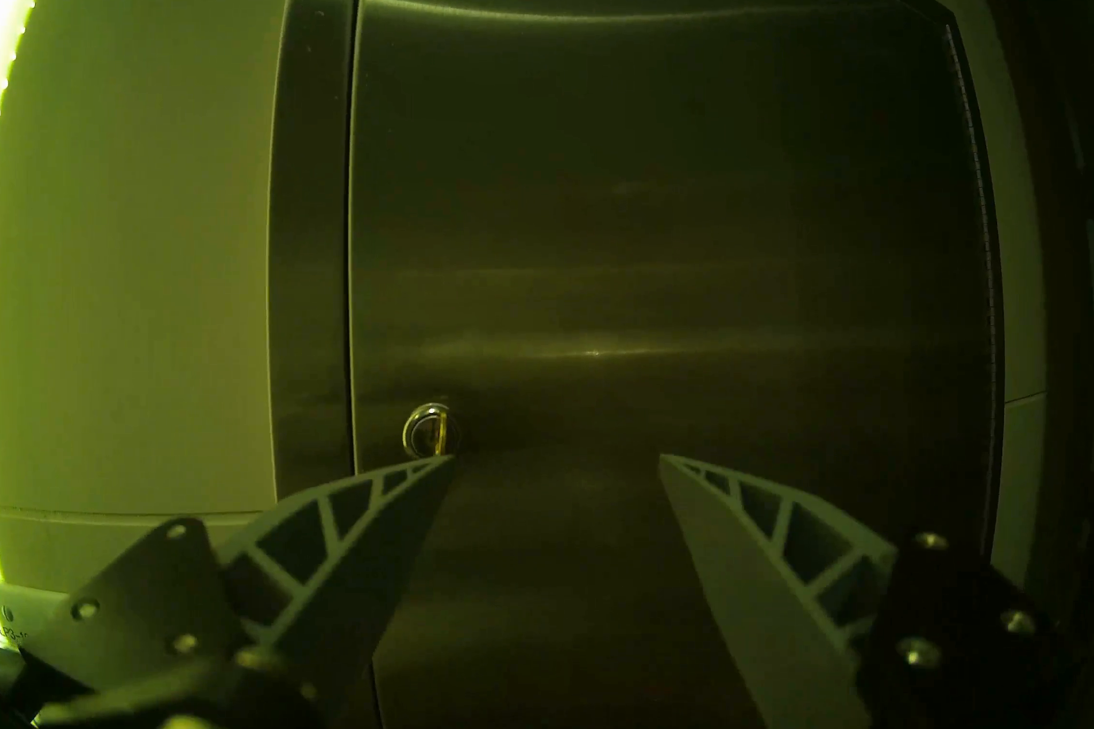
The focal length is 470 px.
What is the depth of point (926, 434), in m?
0.247
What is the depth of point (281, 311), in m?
0.146
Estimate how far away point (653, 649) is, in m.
0.186
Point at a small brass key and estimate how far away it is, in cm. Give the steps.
Position in the image: (434, 436)
Edges: (402, 435), (454, 425)
Apparent size = √((454 − 402)² + (435 − 425)²) = 53 px
True size ≈ 1.8 cm
Depth = focal length × true size ÷ apparent size = 470 × 1.8 ÷ 53 = 16.0 cm
